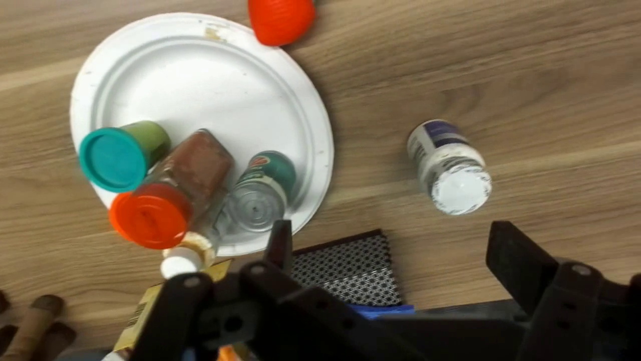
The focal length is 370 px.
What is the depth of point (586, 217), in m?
0.35
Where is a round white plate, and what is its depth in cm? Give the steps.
Pixel: (181, 71)
Edges: (86, 61), (333, 152)
Apparent size = √((333 − 86)² + (152 − 61)²) = 263 px
Physical size ≈ 20.0 cm
Depth = focal length × physical size ÷ apparent size = 370 × 20.0 ÷ 263 = 28.1 cm
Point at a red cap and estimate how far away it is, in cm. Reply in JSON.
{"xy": [150, 212], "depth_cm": 23.9}
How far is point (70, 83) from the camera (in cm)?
30.6
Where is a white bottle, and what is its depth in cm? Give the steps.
Pixel: (454, 179)
Edges: (421, 190), (471, 147)
Apparent size = √((471 − 421)² + (190 − 147)²) = 66 px
Physical size ≈ 4.6 cm
Depth = focal length × physical size ÷ apparent size = 370 × 4.6 ÷ 66 = 25.8 cm
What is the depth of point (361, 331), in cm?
8.2
